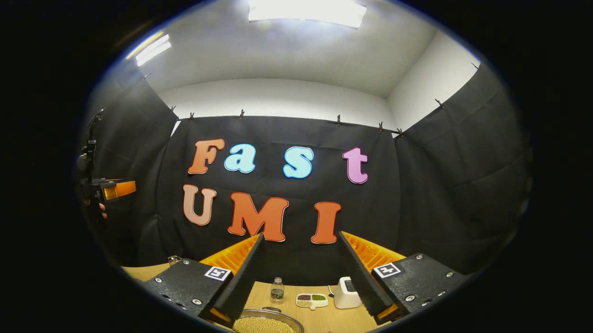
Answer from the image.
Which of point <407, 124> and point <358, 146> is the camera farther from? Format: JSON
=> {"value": "point <407, 124>"}
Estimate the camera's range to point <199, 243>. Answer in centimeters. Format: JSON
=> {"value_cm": 62.2}
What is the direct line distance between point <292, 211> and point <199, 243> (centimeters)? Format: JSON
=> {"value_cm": 60.4}
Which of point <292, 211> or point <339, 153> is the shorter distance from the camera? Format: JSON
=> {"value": "point <292, 211>"}
